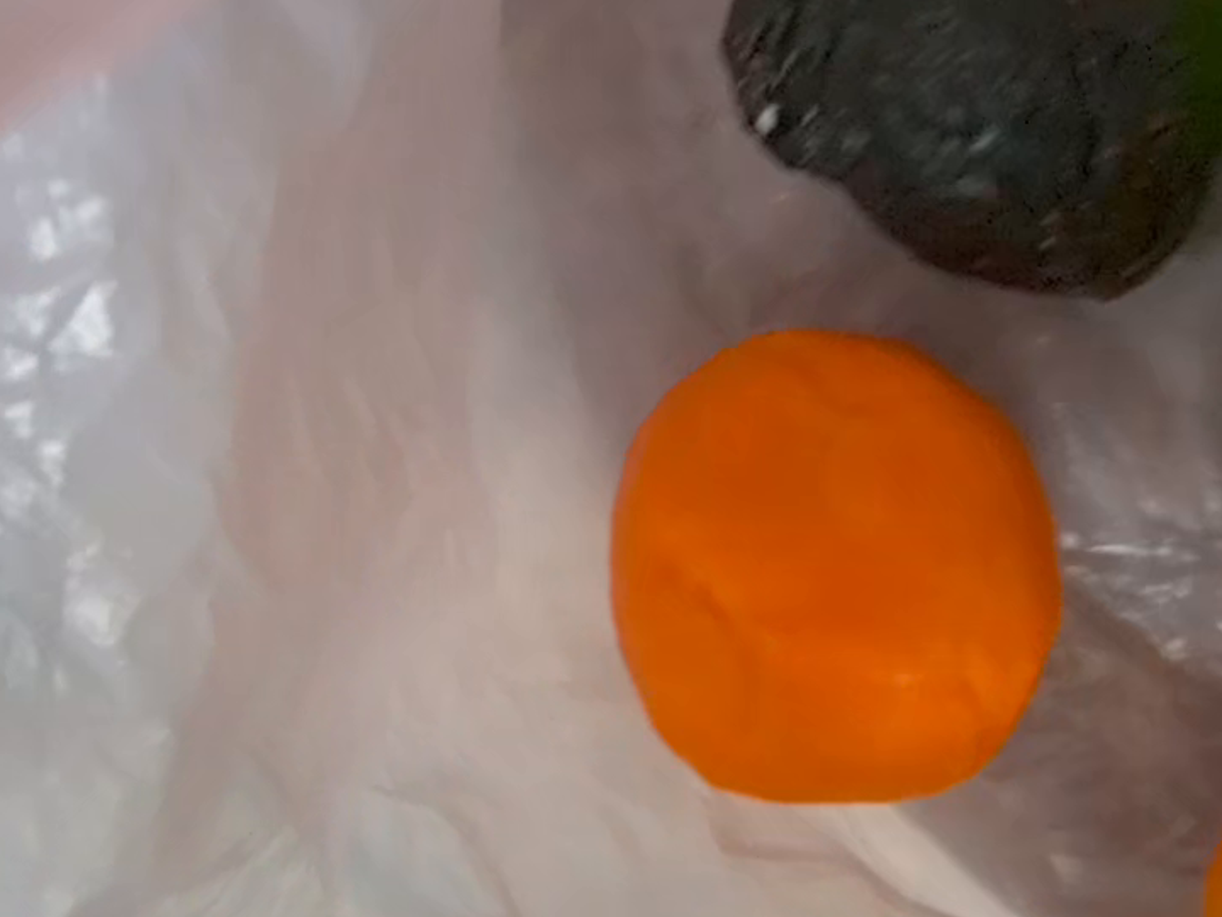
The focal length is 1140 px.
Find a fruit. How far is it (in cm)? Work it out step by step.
Pixel: (832, 569)
Opposite edges: (611, 567), (1059, 567)
Span in pixels = 1059 - 611 = 448 px
Real span ~ 6.8 cm
Depth = focal length * real span / span in pixels = 1140 * 6.8 / 448 = 17.3 cm
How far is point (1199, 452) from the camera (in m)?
0.199
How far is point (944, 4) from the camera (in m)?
0.158
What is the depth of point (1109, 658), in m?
0.205
